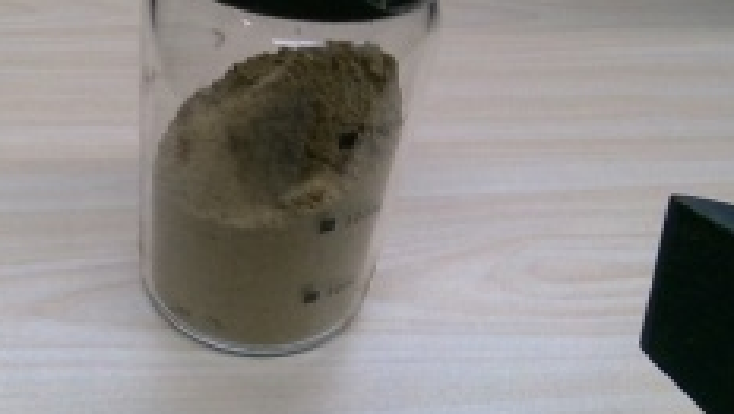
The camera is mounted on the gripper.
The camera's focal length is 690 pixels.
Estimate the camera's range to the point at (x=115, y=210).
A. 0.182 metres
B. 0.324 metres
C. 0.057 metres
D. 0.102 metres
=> A
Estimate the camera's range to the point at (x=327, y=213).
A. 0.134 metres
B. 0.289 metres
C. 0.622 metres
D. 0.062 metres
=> A
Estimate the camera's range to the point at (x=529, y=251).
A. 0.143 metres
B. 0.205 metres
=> B
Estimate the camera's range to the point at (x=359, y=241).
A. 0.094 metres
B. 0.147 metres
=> B
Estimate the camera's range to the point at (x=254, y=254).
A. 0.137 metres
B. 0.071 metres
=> A
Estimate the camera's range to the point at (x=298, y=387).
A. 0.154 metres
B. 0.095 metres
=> A
